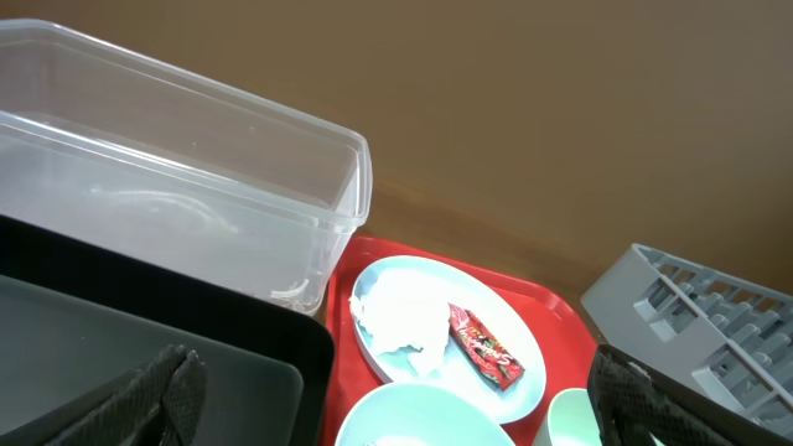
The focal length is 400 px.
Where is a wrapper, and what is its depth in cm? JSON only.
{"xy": [487, 347], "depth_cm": 36.5}
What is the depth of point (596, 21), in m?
0.515
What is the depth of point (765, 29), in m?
0.523
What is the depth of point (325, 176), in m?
0.441
